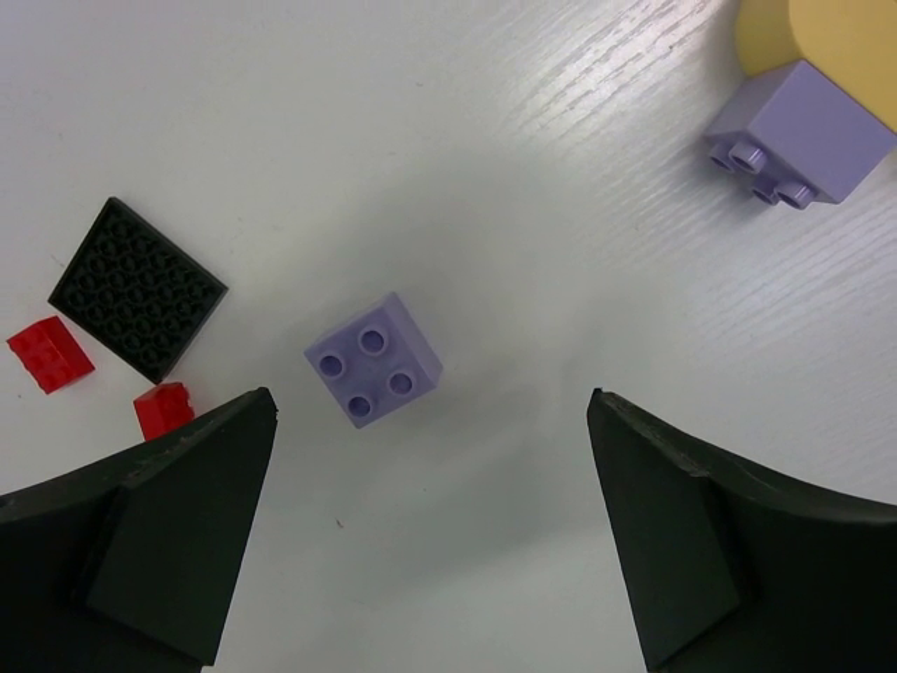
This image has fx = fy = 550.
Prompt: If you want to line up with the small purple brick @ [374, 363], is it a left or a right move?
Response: left

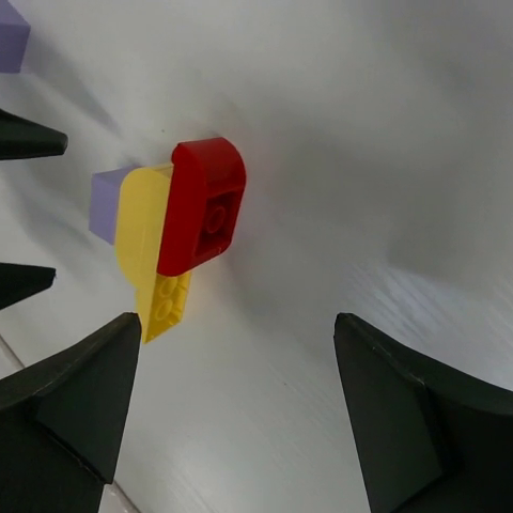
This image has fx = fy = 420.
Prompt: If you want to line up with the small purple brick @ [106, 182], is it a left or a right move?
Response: left

